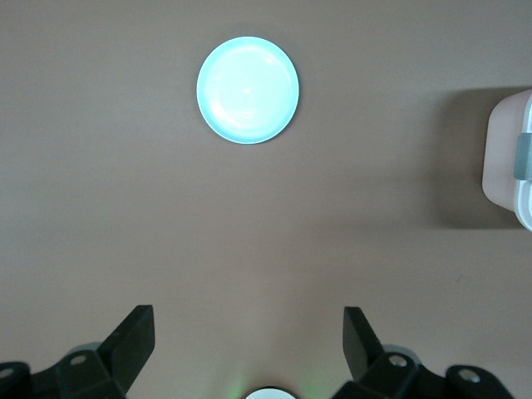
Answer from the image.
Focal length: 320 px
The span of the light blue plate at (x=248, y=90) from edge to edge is 18.5 cm.
